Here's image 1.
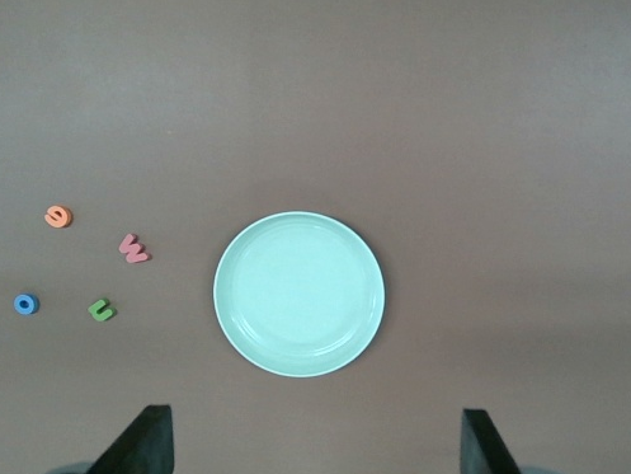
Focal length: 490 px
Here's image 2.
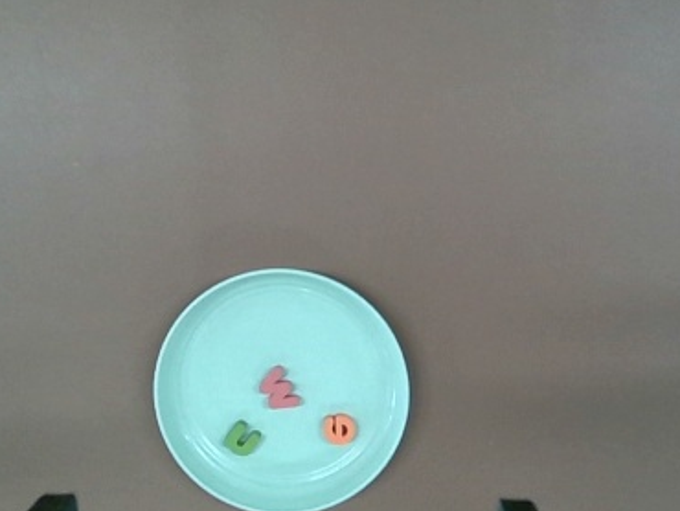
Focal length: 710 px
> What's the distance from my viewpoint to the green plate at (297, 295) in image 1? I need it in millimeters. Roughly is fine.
594 mm
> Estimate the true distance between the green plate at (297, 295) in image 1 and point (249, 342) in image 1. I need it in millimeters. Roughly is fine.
83 mm
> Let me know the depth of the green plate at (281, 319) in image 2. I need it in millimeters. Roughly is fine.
563 mm
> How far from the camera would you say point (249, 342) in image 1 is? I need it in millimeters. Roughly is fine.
602 mm
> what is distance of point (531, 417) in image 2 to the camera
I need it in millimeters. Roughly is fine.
573 mm
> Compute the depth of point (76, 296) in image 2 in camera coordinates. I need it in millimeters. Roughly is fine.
570 mm
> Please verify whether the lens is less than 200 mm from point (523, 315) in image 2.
no
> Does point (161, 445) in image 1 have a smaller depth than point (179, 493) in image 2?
yes
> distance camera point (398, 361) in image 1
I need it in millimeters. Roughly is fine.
599 mm
